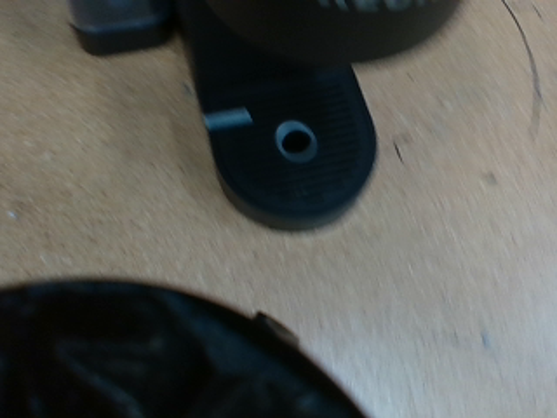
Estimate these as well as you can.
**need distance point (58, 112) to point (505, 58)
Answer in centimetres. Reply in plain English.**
Roughly 36.5 cm.

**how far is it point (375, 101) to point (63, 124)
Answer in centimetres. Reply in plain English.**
Close to 24.1 cm.

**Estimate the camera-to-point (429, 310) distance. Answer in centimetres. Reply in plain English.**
It's 37.5 cm away.

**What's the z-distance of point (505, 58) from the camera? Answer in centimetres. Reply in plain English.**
I'd estimate 45.5 cm.

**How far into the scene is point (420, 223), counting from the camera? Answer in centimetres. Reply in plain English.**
39.7 cm.

